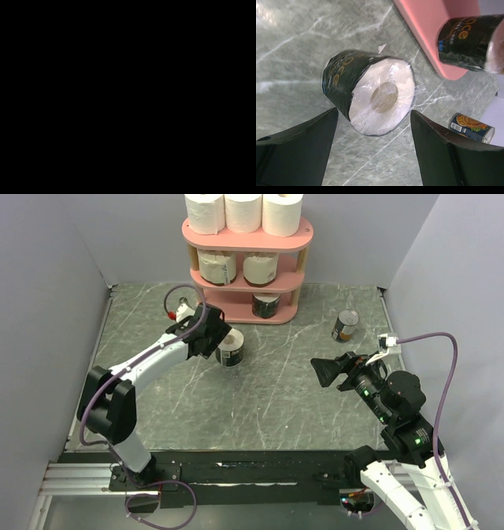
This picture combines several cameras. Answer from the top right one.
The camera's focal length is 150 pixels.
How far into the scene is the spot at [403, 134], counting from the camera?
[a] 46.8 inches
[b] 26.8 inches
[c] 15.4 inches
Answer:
c
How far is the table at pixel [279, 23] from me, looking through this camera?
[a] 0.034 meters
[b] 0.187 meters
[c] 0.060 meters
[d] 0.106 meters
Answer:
b
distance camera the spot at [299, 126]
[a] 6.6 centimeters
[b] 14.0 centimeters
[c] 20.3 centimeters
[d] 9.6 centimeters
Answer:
d
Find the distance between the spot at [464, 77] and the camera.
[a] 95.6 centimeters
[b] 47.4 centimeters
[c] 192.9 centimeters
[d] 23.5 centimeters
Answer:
b
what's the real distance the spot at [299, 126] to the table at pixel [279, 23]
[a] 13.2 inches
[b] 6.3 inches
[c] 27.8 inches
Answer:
b
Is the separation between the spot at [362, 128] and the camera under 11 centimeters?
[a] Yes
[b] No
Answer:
b
